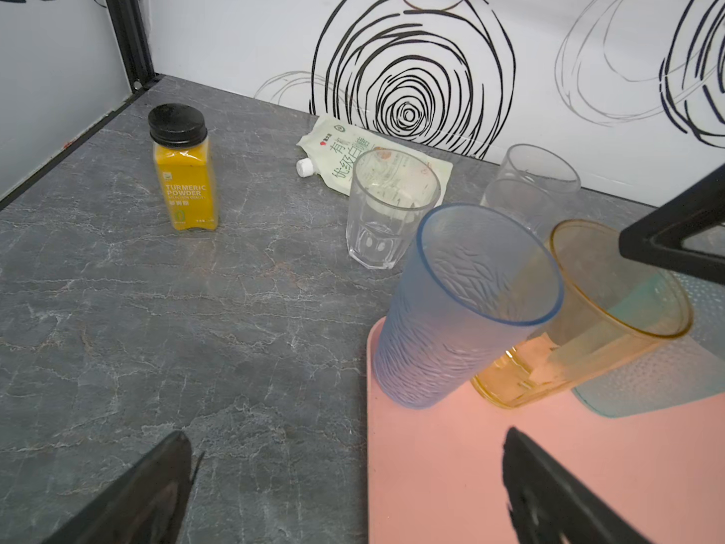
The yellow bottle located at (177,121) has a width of 4.4 cm.
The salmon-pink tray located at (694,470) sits 28.0 cm from the camera.
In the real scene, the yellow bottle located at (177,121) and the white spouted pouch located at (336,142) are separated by 22.6 cm, point to point.
